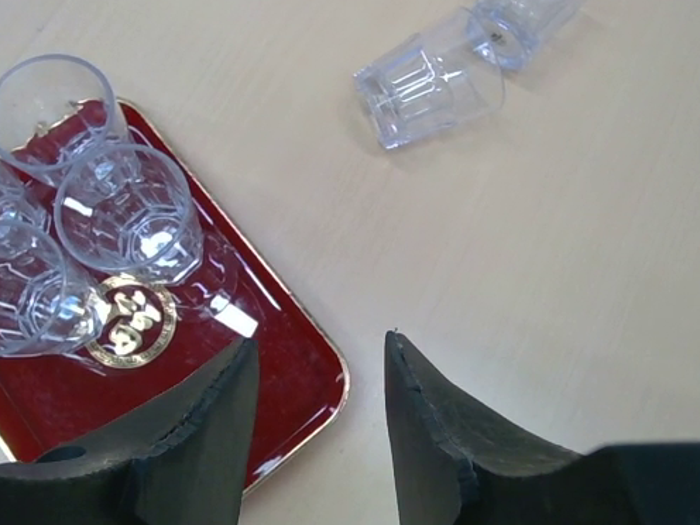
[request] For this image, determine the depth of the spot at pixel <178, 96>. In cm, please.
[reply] ~35.7 centimeters
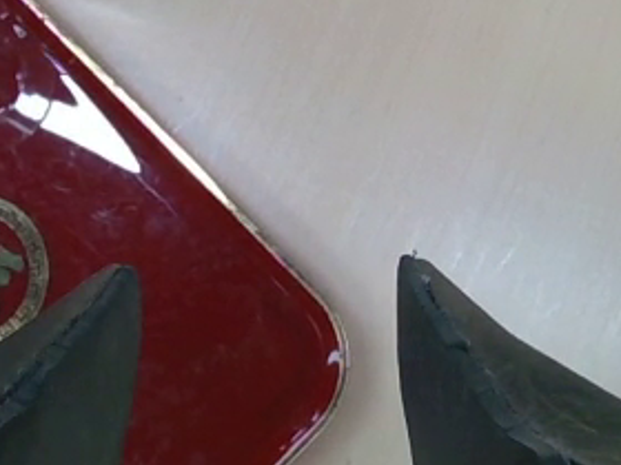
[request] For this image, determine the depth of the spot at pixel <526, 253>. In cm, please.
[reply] ~29.2 centimeters
